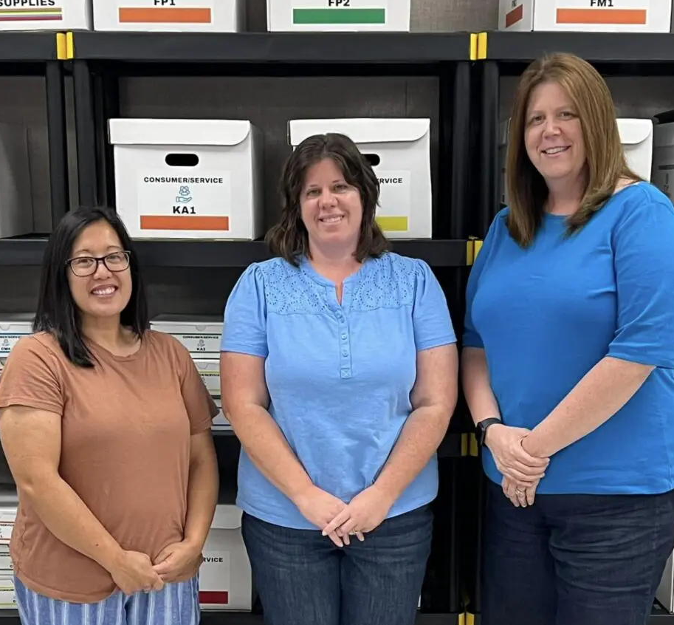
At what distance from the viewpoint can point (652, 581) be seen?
55.0 inches

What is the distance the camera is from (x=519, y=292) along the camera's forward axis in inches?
55.3

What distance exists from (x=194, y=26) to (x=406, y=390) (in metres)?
0.94

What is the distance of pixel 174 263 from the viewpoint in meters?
1.70

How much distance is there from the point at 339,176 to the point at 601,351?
0.59 m

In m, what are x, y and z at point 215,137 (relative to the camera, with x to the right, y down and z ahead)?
(-0.27, -0.39, 1.68)

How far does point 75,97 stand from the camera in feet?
5.57

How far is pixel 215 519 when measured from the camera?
1.80m

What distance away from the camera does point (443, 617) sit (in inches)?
71.3

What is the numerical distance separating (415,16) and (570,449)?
1246 millimetres

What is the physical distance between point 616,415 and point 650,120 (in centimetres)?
74

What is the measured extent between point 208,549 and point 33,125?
121 cm

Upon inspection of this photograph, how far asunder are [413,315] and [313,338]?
0.70ft

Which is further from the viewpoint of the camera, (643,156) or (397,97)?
(397,97)

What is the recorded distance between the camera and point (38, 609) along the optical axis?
4.67 ft

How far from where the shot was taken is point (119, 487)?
1.40m

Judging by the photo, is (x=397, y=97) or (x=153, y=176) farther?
(x=397, y=97)

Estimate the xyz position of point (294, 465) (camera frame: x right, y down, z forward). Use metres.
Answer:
(-0.08, 0.29, 1.44)

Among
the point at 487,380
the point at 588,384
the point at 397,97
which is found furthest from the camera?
the point at 397,97

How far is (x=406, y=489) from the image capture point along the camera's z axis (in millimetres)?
1495

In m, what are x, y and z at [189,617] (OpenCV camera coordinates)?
(-0.30, 0.61, 1.51)

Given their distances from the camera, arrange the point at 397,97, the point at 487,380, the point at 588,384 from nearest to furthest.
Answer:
the point at 588,384, the point at 487,380, the point at 397,97

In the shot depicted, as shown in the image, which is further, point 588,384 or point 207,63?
point 207,63
